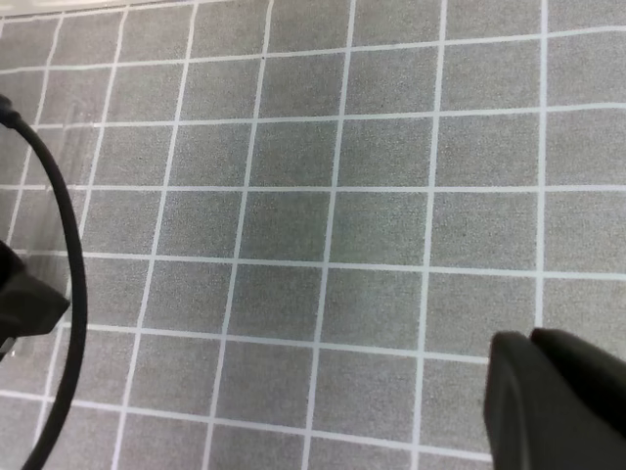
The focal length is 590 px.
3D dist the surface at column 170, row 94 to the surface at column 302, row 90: 8.0 cm.
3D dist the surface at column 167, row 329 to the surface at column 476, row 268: 15.5 cm.
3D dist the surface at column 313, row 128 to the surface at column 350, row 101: 2.4 cm.
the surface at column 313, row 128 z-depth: 31.0 cm.
